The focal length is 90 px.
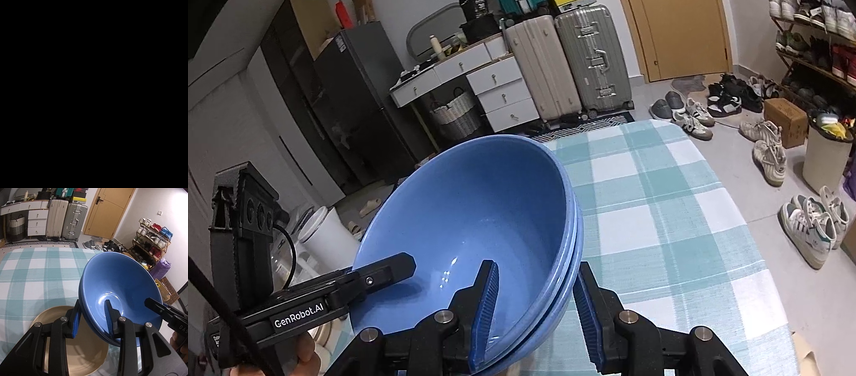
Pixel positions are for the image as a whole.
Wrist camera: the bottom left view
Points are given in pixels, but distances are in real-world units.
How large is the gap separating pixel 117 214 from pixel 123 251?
3.958ft

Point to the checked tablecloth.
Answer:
(30, 277)

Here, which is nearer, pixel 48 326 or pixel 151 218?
pixel 48 326

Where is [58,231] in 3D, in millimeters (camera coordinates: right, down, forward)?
(-689, -972, 1408)

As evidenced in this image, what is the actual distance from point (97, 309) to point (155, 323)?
0.401ft

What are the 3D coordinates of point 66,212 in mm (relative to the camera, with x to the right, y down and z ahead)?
(-491, -1234, 1182)

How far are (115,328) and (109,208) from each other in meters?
2.656

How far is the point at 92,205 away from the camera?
1.579 metres

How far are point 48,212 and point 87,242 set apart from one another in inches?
39.59

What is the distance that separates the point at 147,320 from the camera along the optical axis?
0.150m

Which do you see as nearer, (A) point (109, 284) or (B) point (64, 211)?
(A) point (109, 284)

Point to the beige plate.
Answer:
[81,354]

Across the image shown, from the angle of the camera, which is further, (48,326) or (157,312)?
(157,312)

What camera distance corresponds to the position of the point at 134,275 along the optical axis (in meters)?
0.207

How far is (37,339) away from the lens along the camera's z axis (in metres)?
0.050

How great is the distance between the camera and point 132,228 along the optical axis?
194.8cm

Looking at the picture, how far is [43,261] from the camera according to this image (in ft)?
1.275

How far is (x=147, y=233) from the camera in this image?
1335mm

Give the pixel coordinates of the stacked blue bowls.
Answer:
(118, 289)

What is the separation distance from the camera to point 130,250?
1803 mm
